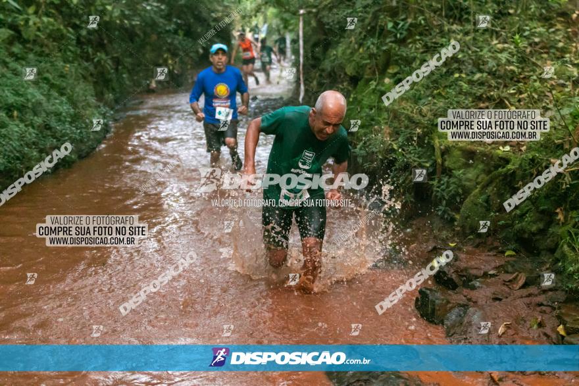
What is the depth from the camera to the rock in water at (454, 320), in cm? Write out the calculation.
Opposite edges: (458, 305), (457, 334)
Physical span across the line of sight ≈ 24.1 cm
Span in the image = √((458 - 457)² + (334 - 305)²) = 29 px
Focal length ≈ 530 px
Distance = focal length · physical span / span in the image = 530 · 24.1 / 29 = 440.4 cm
